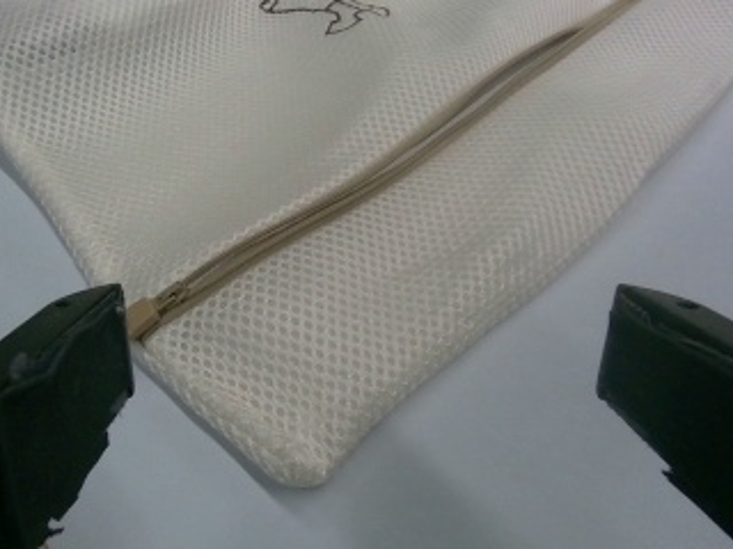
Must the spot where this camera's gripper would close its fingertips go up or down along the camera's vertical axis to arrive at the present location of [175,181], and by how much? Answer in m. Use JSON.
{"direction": "up", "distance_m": 0.048}

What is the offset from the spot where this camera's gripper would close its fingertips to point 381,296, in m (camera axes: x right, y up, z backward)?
(0.007, 0.001, -0.058)

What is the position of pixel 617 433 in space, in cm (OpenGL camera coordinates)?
(7.7, -4.9, -16.1)

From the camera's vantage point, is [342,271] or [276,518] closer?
[276,518]

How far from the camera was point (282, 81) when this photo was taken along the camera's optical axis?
247 millimetres

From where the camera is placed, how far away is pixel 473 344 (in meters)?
0.173

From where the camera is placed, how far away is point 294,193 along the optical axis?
0.195 m

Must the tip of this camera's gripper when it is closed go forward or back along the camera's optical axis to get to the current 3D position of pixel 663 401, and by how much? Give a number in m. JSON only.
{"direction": "back", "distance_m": 0.029}

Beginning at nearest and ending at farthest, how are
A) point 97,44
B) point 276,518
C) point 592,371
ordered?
point 276,518, point 592,371, point 97,44

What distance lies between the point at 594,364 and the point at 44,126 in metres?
0.240

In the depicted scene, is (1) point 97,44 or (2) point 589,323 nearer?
(2) point 589,323

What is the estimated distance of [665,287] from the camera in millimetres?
195

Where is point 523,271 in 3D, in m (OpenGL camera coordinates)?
(0.056, 0.001, -0.185)

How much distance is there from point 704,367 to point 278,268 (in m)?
0.124

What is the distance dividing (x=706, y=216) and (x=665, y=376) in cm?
17.0

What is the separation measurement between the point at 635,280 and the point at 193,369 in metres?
0.163

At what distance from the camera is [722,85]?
0.265 meters

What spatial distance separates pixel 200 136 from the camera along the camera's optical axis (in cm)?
22.2

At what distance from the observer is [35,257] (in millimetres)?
185

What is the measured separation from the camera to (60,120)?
0.686 feet

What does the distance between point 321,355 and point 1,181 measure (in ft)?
0.556

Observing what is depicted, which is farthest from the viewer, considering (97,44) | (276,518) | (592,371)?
(97,44)

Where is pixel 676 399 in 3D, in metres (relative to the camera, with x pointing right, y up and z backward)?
(0.047, -0.019, -0.081)

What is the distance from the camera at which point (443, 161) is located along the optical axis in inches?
8.22

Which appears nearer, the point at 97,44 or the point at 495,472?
the point at 495,472

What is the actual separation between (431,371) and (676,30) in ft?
0.816

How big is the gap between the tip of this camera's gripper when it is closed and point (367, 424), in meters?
0.052
